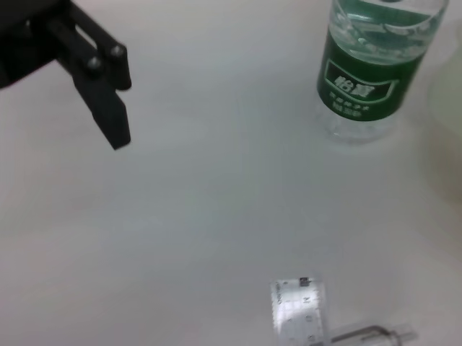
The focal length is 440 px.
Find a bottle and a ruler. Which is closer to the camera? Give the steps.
Bottle: at (379, 39), depth ≈ 22.8 cm
Ruler: at (299, 313), depth ≈ 25.4 cm
Comparison: 22.8 < 25.4
Closer: bottle
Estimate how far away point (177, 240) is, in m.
0.280
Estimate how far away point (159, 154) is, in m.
0.311
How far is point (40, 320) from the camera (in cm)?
25.9
